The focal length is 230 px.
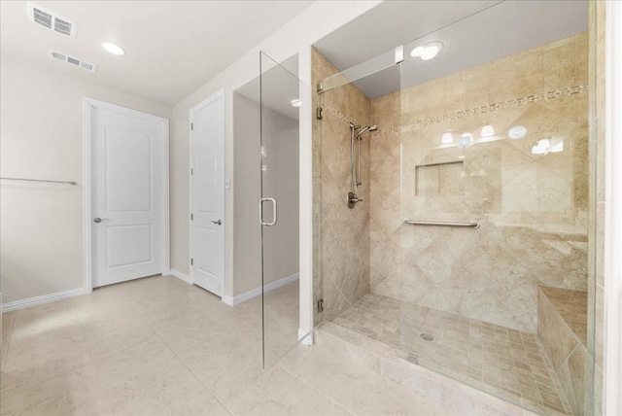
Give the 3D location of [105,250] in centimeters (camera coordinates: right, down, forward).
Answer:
(-254, 52, 279)

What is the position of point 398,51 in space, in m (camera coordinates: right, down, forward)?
(0.64, -1.14, 1.63)

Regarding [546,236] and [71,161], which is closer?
[546,236]

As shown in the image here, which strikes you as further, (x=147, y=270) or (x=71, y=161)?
(x=147, y=270)

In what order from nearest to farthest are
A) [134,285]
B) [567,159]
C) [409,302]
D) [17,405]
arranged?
1. [17,405]
2. [567,159]
3. [409,302]
4. [134,285]

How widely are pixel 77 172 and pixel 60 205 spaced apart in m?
0.40

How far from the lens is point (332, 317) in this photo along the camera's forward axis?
185 cm

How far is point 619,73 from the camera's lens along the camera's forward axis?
2.13 ft

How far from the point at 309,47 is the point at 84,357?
2.68m

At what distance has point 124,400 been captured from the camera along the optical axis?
1.19 meters

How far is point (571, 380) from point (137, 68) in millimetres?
4043

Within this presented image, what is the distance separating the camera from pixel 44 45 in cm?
201

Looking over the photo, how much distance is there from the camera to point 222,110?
2502 millimetres

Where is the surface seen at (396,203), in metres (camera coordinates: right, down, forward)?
(0.91, -0.05, 2.40)

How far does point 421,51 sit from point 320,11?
0.81 meters

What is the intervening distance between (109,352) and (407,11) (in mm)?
3055

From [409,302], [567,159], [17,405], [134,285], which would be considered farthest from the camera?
[134,285]

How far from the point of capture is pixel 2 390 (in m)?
1.24

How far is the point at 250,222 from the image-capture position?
2527mm

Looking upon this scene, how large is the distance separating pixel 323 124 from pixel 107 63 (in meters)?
2.37

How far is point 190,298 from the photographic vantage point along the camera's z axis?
8.16 ft

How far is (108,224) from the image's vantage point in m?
2.81
